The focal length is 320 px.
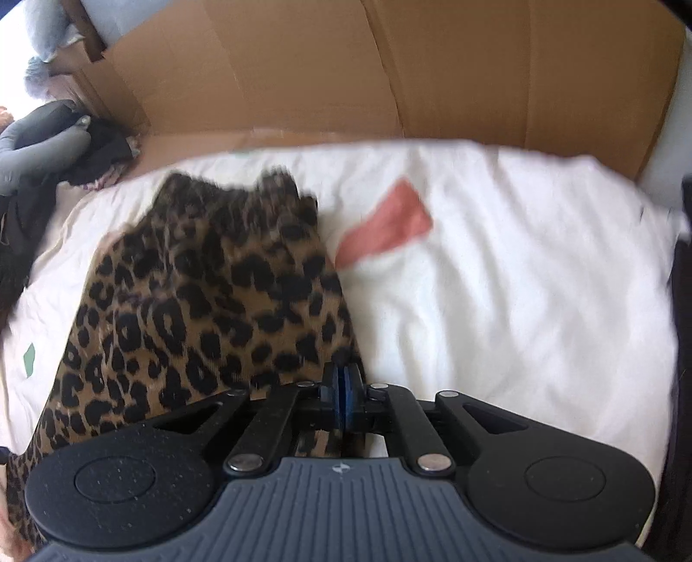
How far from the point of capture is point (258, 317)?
0.585 ft

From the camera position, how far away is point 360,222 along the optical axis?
0.215 m

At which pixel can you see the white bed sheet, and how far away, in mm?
(497, 281), 164 mm

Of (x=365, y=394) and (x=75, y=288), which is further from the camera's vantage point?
(x=75, y=288)

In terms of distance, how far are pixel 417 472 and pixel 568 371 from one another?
0.125 m

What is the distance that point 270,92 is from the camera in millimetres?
287

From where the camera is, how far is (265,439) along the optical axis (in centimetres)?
6.3

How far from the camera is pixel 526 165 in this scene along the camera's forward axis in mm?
187

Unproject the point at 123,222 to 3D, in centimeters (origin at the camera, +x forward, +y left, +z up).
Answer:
(30.1, 25.8, 8.2)

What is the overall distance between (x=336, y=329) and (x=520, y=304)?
103 mm

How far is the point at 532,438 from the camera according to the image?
2.35 inches

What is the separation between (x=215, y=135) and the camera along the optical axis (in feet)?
1.314

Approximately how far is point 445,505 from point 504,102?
232 mm

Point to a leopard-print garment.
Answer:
(203, 294)

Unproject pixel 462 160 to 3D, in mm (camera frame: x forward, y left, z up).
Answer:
(216, -90, 101)

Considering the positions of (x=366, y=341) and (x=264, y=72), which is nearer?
(x=366, y=341)

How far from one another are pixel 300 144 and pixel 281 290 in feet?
0.663

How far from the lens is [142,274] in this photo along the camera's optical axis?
0.207 m

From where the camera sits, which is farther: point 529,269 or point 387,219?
point 387,219
